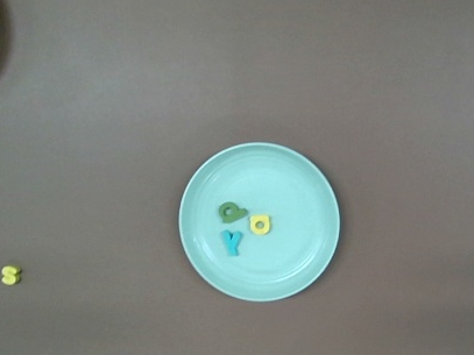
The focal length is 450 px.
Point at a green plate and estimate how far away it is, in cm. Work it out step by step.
Pixel: (291, 268)
Edges: (186, 185), (331, 258)
Size in pixels = √((331 - 186)² + (258 - 185)²) = 162 px
Real size ≈ 20.1 cm
Depth = focal length · real size / size in pixels = 450 · 20.1 / 162 = 55.8 cm
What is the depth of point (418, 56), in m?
0.55
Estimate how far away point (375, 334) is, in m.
0.60
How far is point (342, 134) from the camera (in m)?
0.56
